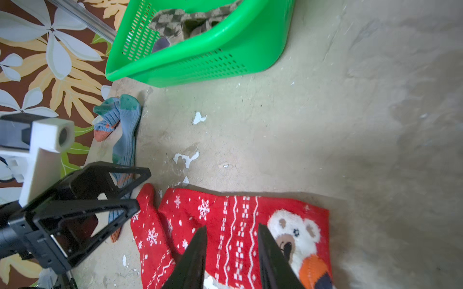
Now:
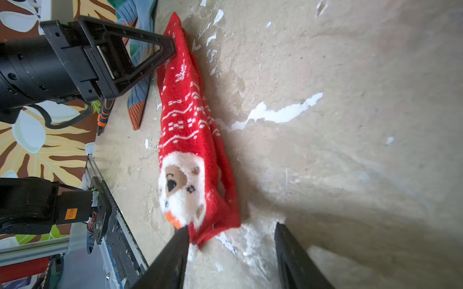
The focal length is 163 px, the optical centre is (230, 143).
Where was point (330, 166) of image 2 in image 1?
out of view
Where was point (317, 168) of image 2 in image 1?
out of view
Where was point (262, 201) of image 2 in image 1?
out of view
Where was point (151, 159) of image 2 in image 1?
[128, 280]
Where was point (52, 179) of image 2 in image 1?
[6, 273]
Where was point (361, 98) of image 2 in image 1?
out of view
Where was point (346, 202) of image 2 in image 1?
out of view
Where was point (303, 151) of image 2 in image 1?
out of view
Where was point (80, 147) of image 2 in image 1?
hidden
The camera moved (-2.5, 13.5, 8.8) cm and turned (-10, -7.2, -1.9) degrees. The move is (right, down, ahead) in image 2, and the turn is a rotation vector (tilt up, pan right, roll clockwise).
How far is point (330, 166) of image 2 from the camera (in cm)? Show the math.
In image 1: out of view, so can't triangulate
Depth by eye: about 8.5 cm
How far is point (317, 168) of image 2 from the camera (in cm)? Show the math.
In image 1: out of view, so can't triangulate
Depth by eye: about 8.9 cm
